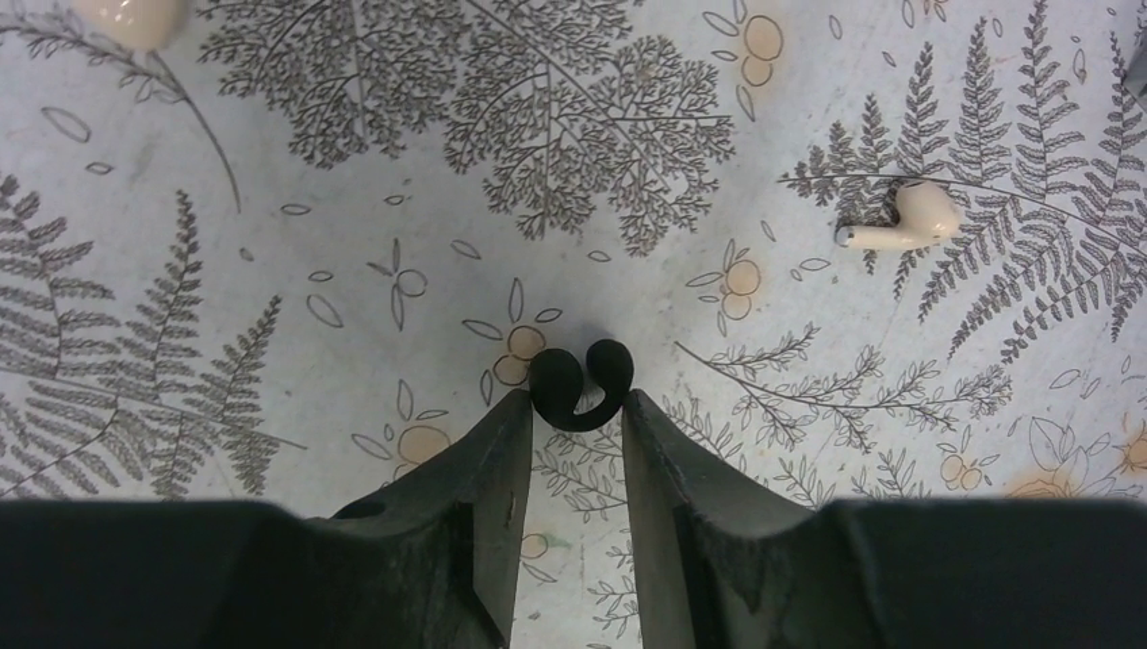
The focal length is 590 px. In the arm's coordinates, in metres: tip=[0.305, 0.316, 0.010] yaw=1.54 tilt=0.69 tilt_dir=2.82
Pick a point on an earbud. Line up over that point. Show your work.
Earbud: pixel (929, 212)
Spot straight below the gripper: (575, 402)
Offset right in the image ≈ 0.095 m
Offset up in the image ≈ 0.046 m
Image right, in the arm's axes = (cos(yaw), sin(yaw)) = (cos(1.54), sin(1.54)) = (0.031, 1.000)
Image up, in the arm's axes = (-sin(yaw), cos(yaw)) = (-1.000, 0.031)
Move = offset right · image right + offset up · image up = 0.095 · (0.031, 1.000) + 0.046 · (-1.000, 0.031) = (-0.043, 0.096) m
Target = tip + move = (0.305, 0.316) + (-0.043, 0.096) = (0.262, 0.412) m
Length of the move = √((-0.043)² + 0.096²) = 0.105 m
Lined up already (within 0.02 m)? 0.105 ≥ 0.02, so no
